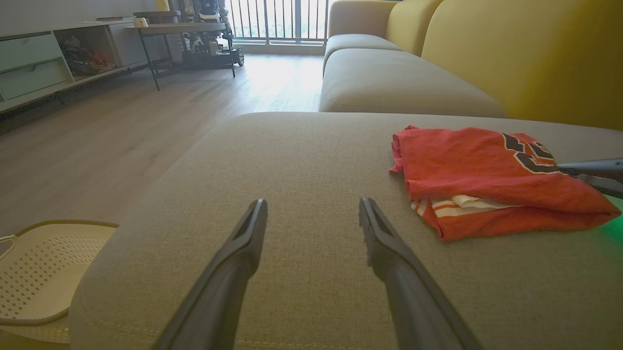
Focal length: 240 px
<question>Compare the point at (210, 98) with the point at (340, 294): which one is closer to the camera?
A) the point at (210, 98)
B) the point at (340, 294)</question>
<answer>B</answer>
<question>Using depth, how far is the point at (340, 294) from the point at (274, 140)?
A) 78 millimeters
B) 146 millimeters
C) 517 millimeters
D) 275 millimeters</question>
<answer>D</answer>
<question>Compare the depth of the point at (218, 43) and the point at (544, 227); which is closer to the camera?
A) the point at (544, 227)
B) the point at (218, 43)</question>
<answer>A</answer>
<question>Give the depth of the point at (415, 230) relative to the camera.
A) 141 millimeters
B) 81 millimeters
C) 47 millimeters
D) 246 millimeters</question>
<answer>D</answer>
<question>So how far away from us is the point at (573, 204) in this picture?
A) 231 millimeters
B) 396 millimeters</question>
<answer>A</answer>
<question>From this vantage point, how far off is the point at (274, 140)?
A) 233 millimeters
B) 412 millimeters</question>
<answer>B</answer>
